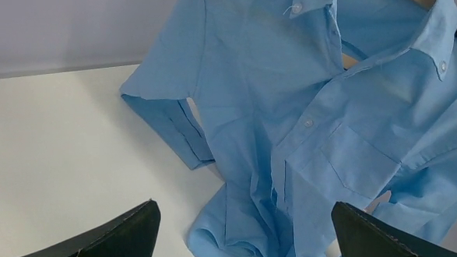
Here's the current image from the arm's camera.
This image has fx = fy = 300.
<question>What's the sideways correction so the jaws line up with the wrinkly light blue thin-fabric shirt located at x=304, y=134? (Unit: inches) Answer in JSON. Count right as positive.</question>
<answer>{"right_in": 2.9}</answer>
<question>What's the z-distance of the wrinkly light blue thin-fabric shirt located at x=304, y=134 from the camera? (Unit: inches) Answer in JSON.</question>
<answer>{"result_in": 16.5}</answer>
